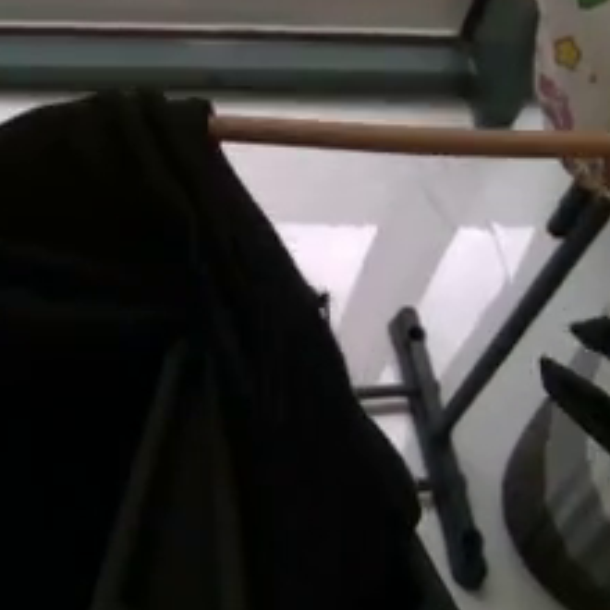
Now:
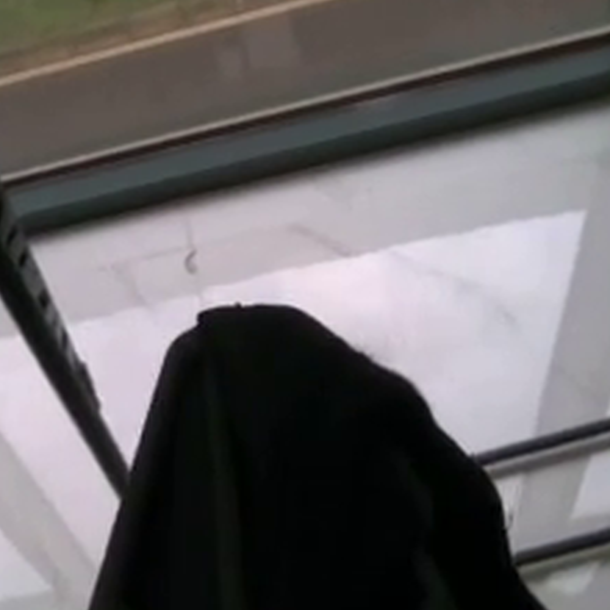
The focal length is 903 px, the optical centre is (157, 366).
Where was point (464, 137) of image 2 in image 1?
[280, 99]
